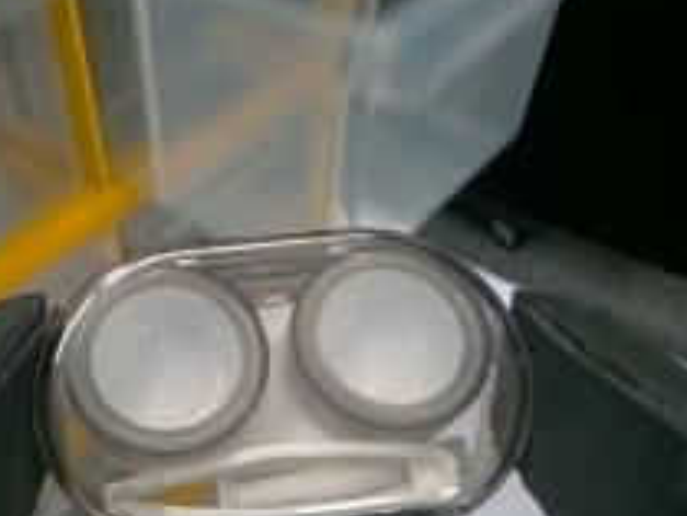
1. Is the distance from the camera to point (448, 67) greater than the distance to point (136, 175)? Yes or no?
No
2. I'm trying to figure out if point (287, 113) or point (586, 175) is closer to the camera. Which?
Point (287, 113)
3. Which is nearer in depth, point (41, 149) or point (567, 175)?
Point (41, 149)
4. Is the gap between the camera and point (488, 238) smaller than 700 mm? Yes or no?
No
